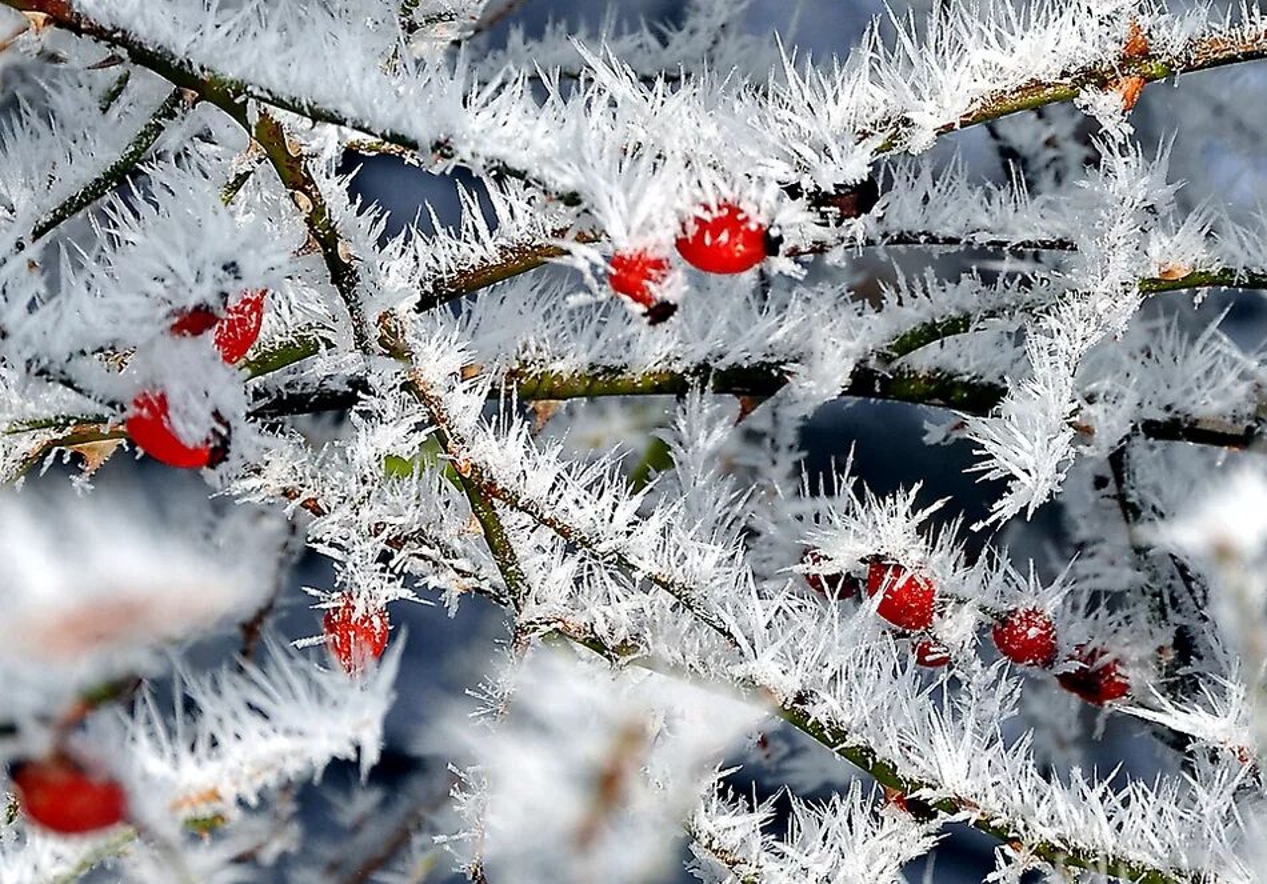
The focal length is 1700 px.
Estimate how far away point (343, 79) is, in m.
0.207
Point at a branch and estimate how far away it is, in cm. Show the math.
Pixel: (548, 519)
Edges: (410, 388), (738, 644)
Span in the image = sqrt((738 - 410)^2 + (644 - 388)^2) = 416 px
Actual span: about 6.3 cm
Distance = focal length * actual span / span in the image = 1700 * 6.3 / 416 = 25.7 cm
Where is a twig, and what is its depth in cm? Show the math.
Pixel: (111, 170)
Edges: (19, 251), (186, 99)
Span in the image = sqrt((186 - 19)^2 + (251 - 99)^2) = 226 px
Actual span: about 3.7 cm
Distance = focal length * actual span / span in the image = 1700 * 3.7 / 226 = 27.8 cm
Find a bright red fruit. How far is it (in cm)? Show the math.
Pixel: (68, 796)
Edges: (12, 778), (127, 815)
Span in the image = sqrt((127 - 12)^2 + (815 - 778)^2) = 121 px
Actual span: about 1.4 cm
Distance = focal length * actual span / span in the image = 1700 * 1.4 / 121 = 19.7 cm
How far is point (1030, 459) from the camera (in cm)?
26.8
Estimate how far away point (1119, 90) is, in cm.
25.2
